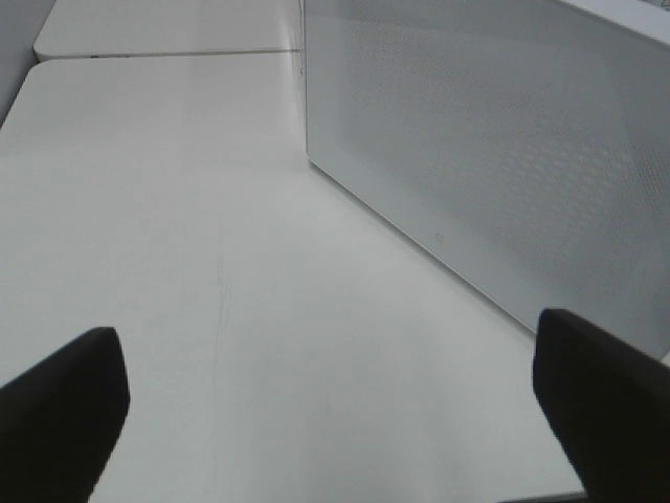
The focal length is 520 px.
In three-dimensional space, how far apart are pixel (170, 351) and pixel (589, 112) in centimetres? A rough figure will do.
33
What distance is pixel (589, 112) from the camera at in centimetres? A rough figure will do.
27
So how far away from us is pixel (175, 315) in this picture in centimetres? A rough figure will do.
42
